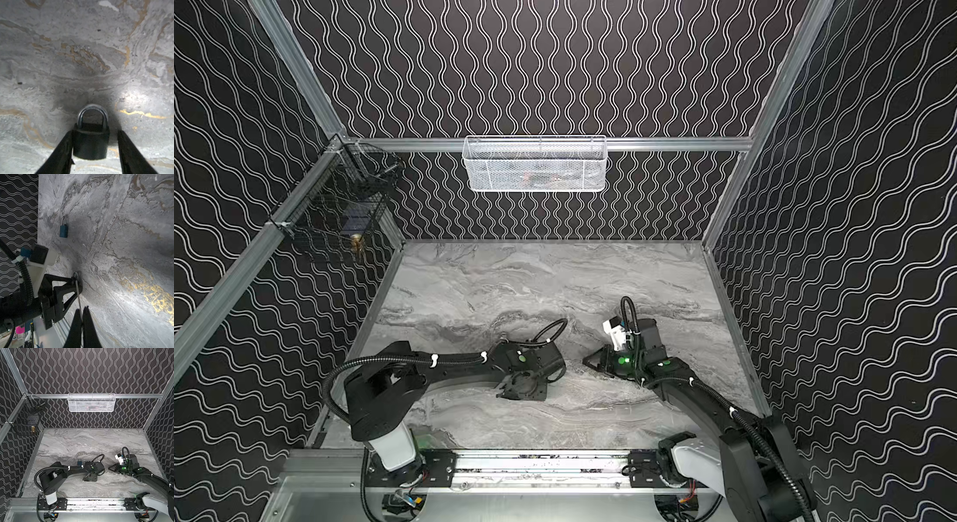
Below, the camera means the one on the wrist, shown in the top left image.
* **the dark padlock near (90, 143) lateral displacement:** left by 0.4 cm
